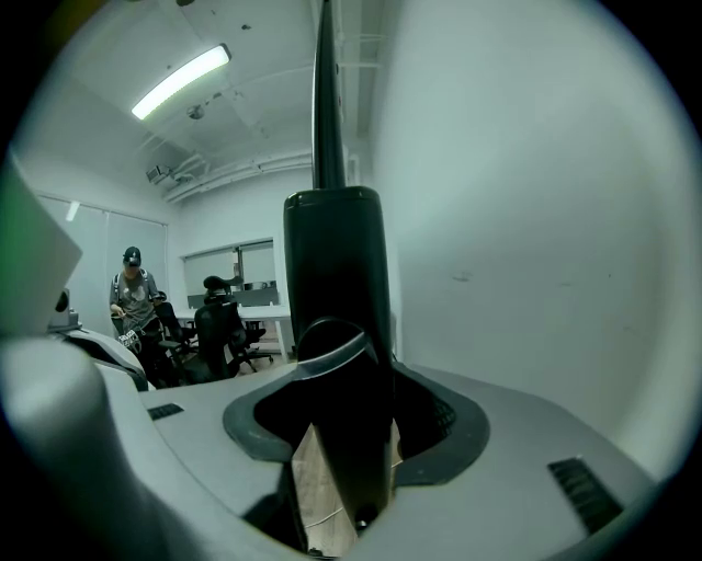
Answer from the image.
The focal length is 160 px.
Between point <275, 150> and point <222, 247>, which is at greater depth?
Looks like point <222, 247>.

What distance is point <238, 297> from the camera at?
Roughly 237 centimetres from the viewpoint.

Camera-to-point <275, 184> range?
Looks like 226 centimetres.

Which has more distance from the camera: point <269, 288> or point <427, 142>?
It's point <269, 288>.

